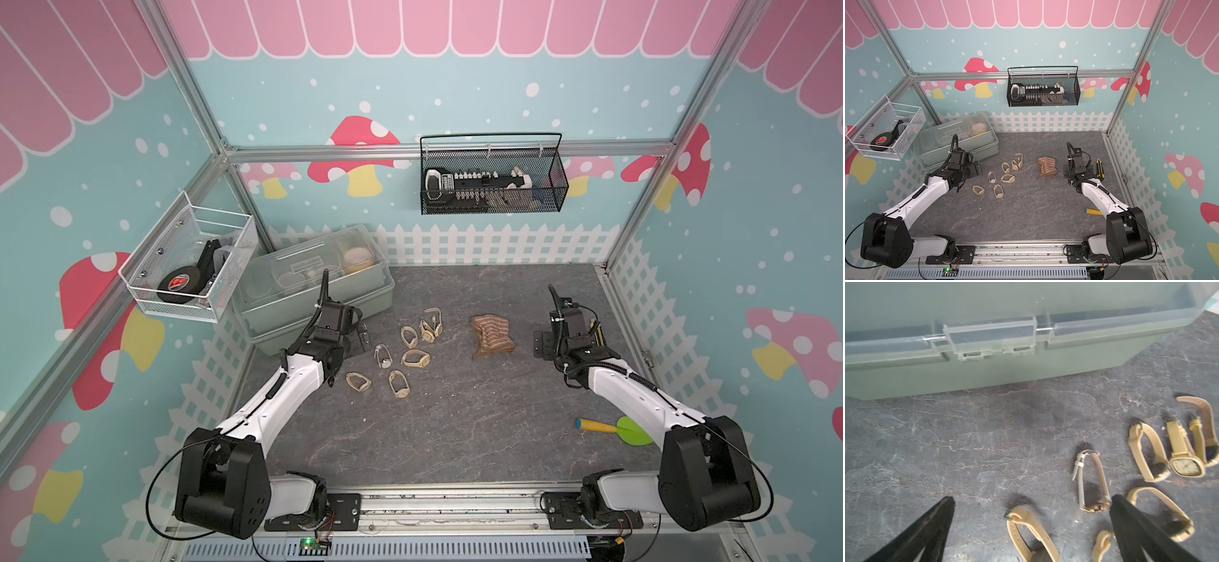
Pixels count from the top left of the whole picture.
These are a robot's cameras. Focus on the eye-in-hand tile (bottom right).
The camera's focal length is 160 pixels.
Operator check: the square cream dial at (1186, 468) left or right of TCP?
right

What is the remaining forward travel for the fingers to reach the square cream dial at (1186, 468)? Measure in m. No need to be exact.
0.11 m

